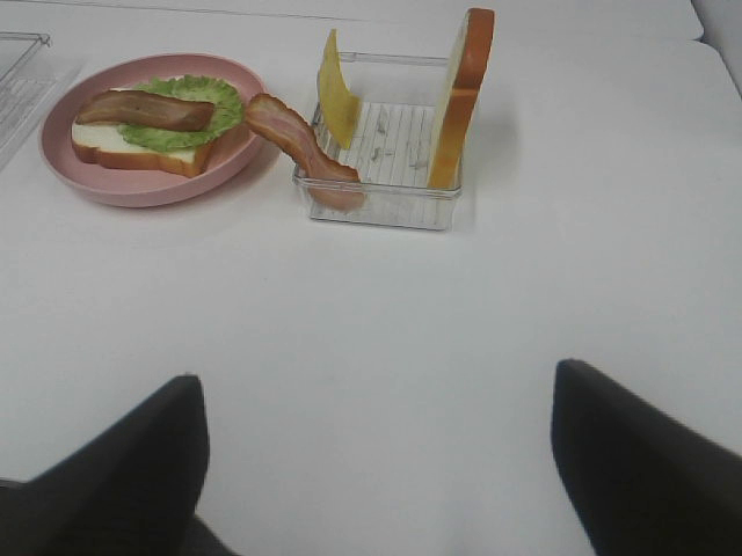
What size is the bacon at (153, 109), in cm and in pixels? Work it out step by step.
Physical size ≈ 12.1 cm
Endpoints: (84, 105), (211, 114)
Size in pixels = sqrt((211 - 84)^2 + (114 - 105)^2) = 127 px
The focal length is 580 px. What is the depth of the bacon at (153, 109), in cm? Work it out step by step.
Distance from the camera = focal length * physical size / size in pixels = 580 * 12.1 / 127 = 55.3 cm
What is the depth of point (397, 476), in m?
0.35
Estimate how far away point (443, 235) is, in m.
0.47
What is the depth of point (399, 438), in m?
0.36
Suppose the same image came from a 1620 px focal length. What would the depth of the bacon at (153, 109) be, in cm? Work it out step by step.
Distance from the camera = focal length * physical size / size in pixels = 1620 * 12.1 / 127 = 154.3 cm
